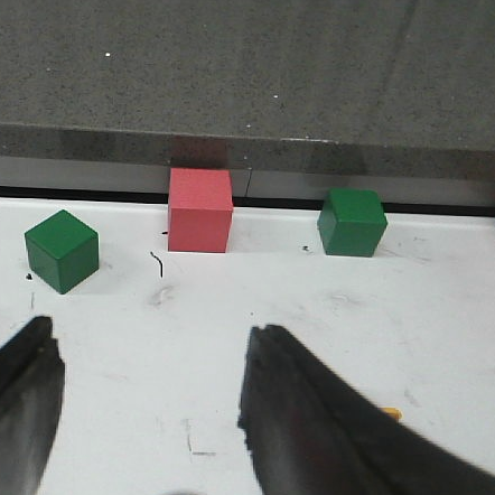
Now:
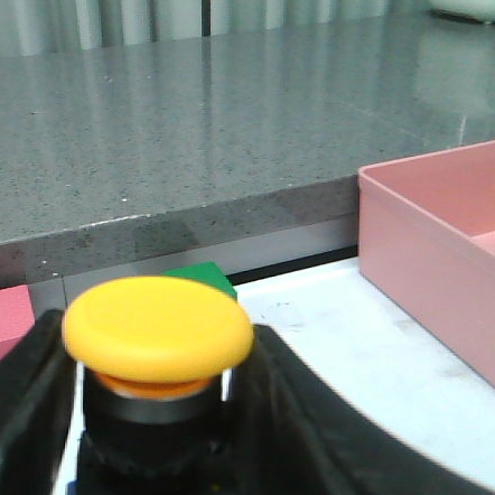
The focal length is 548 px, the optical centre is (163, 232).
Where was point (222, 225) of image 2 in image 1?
[393, 164]
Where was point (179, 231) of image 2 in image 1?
[356, 160]
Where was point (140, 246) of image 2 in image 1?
[320, 164]
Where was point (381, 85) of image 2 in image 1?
out of view
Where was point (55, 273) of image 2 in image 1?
[250, 167]
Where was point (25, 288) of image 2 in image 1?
[227, 172]
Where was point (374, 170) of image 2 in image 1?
out of view
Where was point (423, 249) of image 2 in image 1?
out of view
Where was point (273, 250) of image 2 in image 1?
[428, 193]
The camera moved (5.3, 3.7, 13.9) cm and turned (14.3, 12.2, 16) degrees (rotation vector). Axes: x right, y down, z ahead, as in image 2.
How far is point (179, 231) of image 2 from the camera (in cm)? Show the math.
Same point in image 1: (356, 160)
Lens distortion: small
With the camera's turn undone = (356, 160) rotated by (-14.3, -12.2, -16) degrees = (225, 264)
Disparity in x = 225 − 179 = 46 px
Pixels from centre = 225 − 163 = 62 px
Depth = (focal length × move right − pixels from centre × move ahead) ÷ disparity = (548 × 5.3 − 62 × 13.9) ÷ 46 = (2904.4 − 861.8) ÷ 46 = 2042.6 ÷ 46 = 44.4 cm
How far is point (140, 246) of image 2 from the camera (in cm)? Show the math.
Same point in image 1: (320, 164)
Lens distortion: small
With the camera's turn undone = (320, 164) rotated by (-14.3, -12.2, -16) degrees = (195, 277)
Disparity in x = 195 − 140 = 55 px
Pixels from centre = 195 − 163 = 32 px
Depth = (focal length × move right − pixels from centre × move ahead) ÷ disparity = (548 × 5.3 − 32 × 13.9) ÷ 55 = (2904.4 − 444.8) ÷ 55 = 2459.6 ÷ 55 = 44.7 cm
